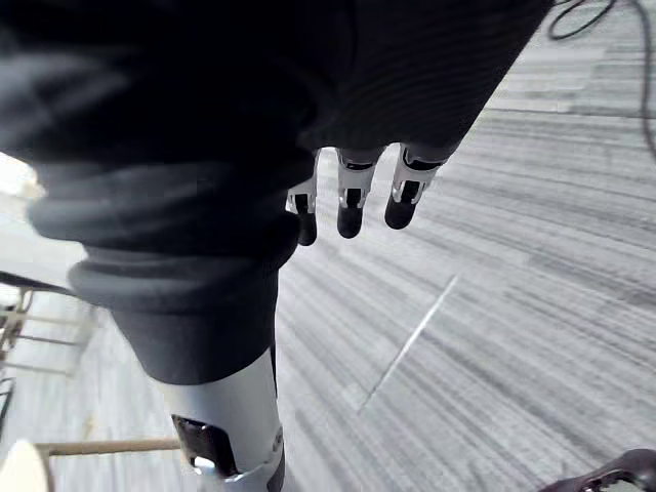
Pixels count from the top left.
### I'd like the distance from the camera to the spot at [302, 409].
25.1 inches

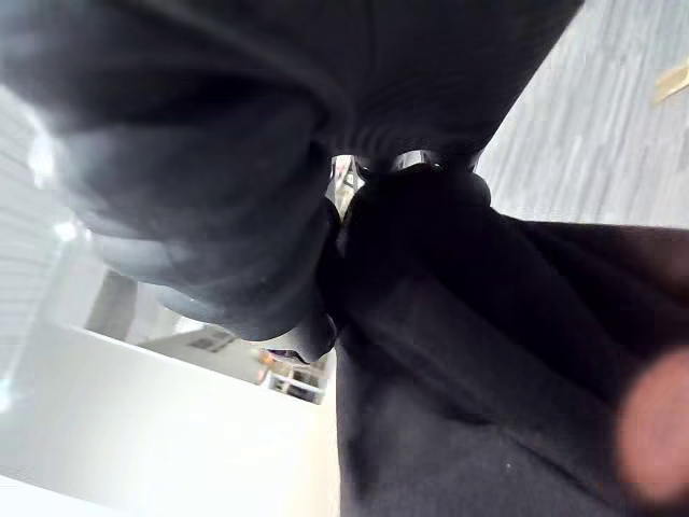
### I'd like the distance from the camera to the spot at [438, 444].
3.5 inches

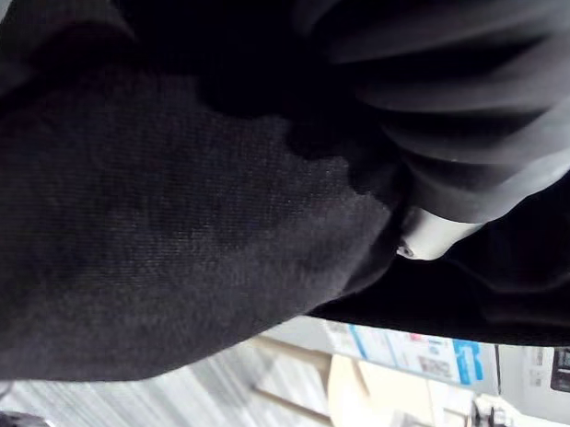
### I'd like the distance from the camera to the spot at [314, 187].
2.7 inches

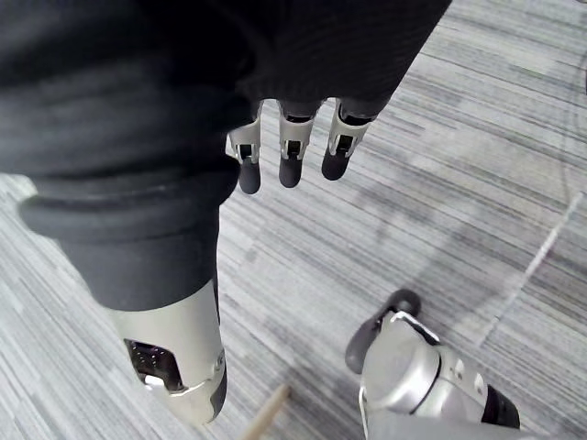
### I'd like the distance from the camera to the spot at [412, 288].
20.8 inches

